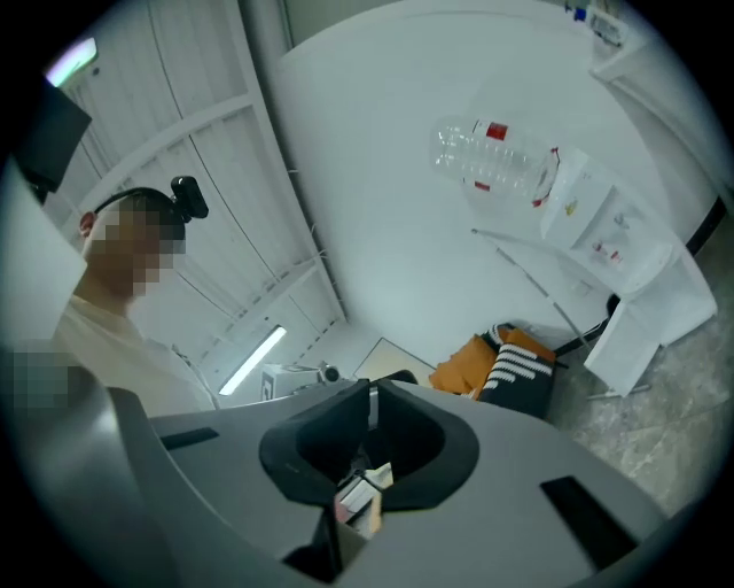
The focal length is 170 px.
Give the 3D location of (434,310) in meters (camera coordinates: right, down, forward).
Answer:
(0.622, 0.142, 1.641)

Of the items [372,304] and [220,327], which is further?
[372,304]

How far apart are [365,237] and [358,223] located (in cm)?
14.1

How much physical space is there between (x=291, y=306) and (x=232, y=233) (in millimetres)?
1404

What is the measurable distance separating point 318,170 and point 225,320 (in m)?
1.930

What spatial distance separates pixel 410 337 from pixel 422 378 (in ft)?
2.830

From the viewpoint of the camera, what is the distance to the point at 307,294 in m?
2.735

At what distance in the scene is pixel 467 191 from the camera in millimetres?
722

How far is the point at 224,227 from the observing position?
129.5 cm

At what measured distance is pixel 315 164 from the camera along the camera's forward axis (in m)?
1.207

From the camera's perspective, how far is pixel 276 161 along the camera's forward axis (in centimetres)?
121.2

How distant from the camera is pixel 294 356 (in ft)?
10.660

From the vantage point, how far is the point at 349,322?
3910mm

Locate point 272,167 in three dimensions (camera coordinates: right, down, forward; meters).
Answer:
(-0.901, -1.185, 1.251)

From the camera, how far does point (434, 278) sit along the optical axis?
1.338 metres

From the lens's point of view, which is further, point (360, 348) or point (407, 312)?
point (360, 348)

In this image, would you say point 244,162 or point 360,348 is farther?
point 360,348
